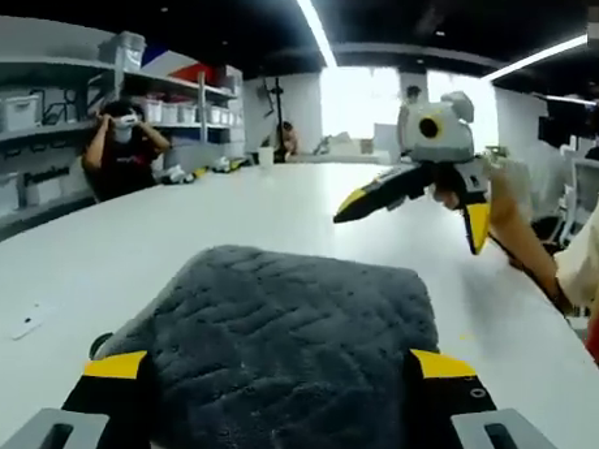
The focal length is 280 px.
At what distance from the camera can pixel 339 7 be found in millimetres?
3033

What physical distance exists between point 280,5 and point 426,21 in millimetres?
2223

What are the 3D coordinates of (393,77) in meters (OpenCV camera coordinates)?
(2.034, -3.089, 4.995)

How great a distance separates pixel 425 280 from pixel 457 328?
0.315 feet

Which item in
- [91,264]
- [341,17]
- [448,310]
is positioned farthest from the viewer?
[341,17]

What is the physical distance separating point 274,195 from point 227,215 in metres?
0.240

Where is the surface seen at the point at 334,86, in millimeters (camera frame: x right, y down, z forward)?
(800, -3024, 5511)

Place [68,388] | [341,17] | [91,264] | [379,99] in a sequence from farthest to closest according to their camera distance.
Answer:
[379,99]
[341,17]
[91,264]
[68,388]

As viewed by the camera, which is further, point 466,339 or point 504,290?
point 504,290

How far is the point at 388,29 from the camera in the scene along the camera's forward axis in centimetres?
362.6

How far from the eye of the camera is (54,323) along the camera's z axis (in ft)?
0.518

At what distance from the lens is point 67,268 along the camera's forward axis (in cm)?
25.5

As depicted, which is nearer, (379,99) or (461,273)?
(461,273)

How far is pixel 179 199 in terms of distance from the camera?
663mm

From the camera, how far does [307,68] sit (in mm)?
5339

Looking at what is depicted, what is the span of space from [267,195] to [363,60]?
5.570 m

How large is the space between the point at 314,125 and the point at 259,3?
3364 millimetres

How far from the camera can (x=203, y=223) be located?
18.59 inches

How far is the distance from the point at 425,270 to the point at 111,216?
588 mm

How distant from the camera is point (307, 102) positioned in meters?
5.787

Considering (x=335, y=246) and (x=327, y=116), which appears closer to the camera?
(x=335, y=246)

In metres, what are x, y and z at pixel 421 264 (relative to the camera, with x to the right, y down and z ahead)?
(0.163, 0.052, 0.340)

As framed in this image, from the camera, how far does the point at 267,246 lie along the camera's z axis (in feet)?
1.232
